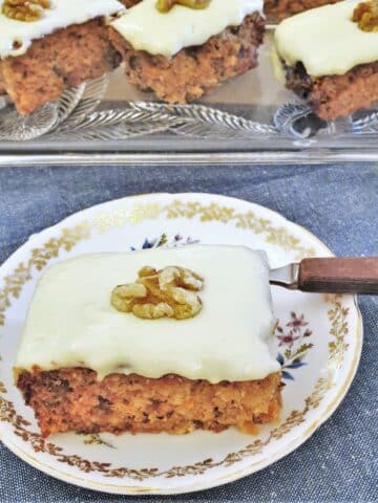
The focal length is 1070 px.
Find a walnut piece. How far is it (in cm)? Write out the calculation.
Location: (161, 293)
Edges: (110, 299), (201, 289)
Apparent size = sqrt((201 - 110)^2 + (299 - 289)^2) = 92 px
Actual size: about 3.4 cm
Distance = focal length * actual size / apparent size = 1070 * 3.4 / 92 = 39.5 cm
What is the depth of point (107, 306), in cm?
40.4
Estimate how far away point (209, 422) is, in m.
0.404
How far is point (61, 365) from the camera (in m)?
0.392
